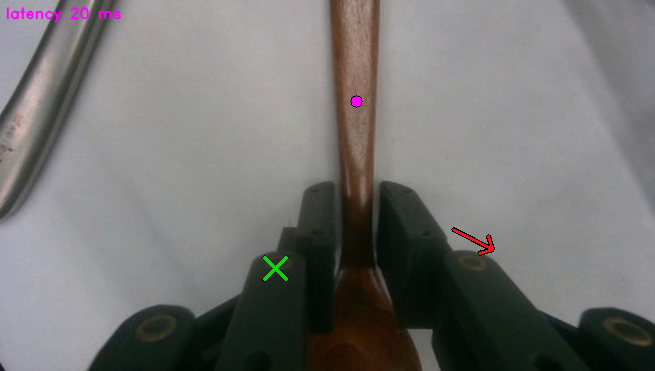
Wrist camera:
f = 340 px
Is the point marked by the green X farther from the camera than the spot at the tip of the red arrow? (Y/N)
N

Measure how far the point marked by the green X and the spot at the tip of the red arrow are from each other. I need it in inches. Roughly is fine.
approx. 3 inches

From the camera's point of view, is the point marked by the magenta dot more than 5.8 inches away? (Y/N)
N

